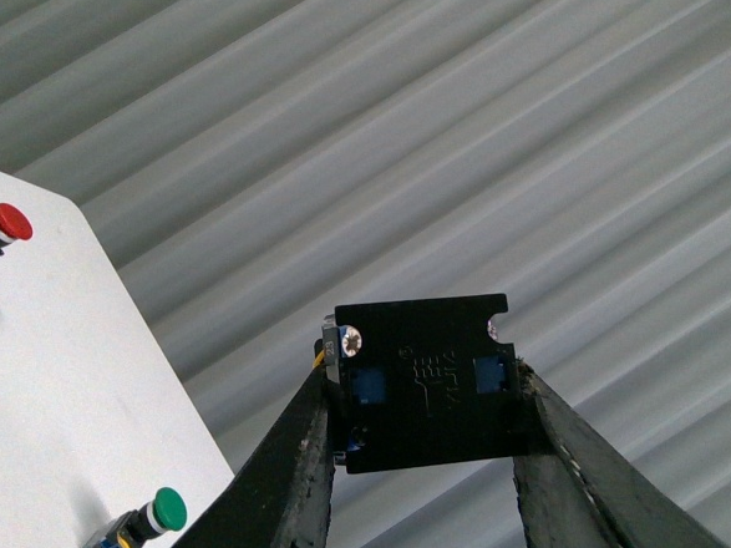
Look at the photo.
Relative to the camera, point (0, 45) sits at a depth of ninety-eight centimetres.
Relative to the camera, point (669, 132) sits at a depth of one hundred four centimetres.
Relative to the camera, point (324, 463) sits at a depth of eight centimetres.
